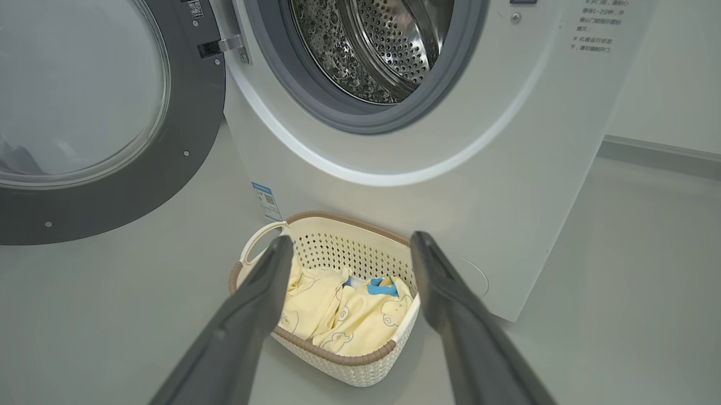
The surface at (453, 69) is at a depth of 0.317 m.
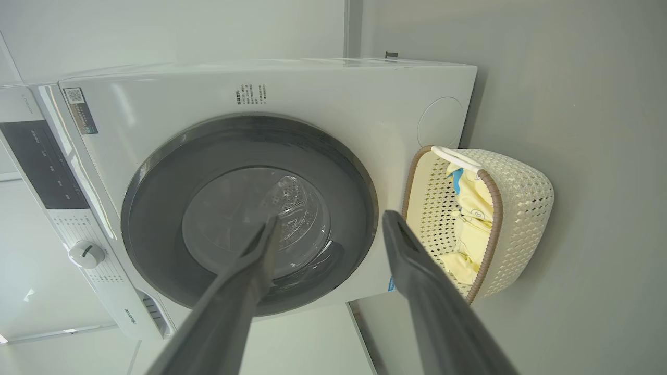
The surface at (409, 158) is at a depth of 0.532 m.
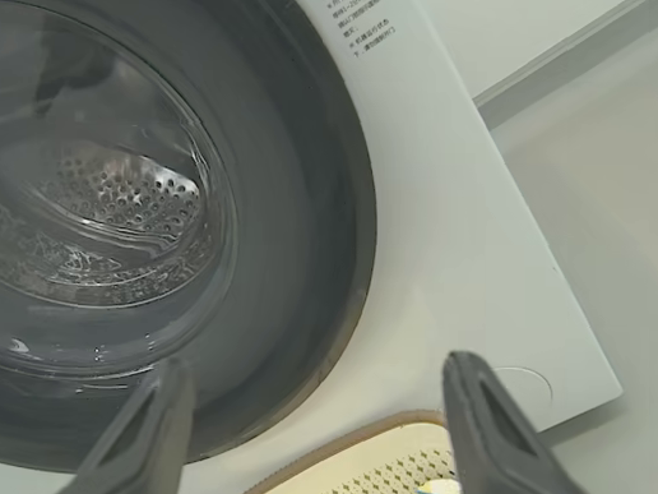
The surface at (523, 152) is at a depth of 1.015 m.
